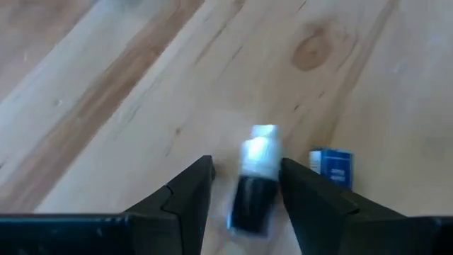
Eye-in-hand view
The width of the dark bottle is 0.7 inches.
Measured end to end, the dark bottle is approximately 2.0 inches.
